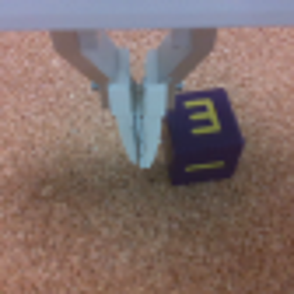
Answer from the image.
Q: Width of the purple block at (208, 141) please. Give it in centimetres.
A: roughly 3.3 centimeters
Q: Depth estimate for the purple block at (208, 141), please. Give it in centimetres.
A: roughly 17.3 centimeters
